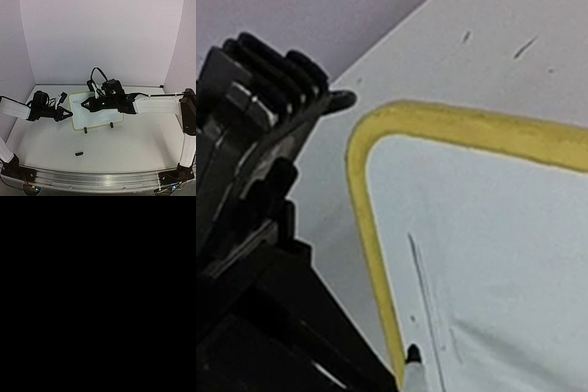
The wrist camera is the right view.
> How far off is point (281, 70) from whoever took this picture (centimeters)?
About 15.0cm
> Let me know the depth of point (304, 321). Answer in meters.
About 0.196m
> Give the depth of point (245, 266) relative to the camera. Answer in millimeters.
About 201mm
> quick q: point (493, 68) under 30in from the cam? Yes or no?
Yes
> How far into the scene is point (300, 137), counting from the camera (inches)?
About 6.4in
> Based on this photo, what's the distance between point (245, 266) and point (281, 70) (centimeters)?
About 7.4cm
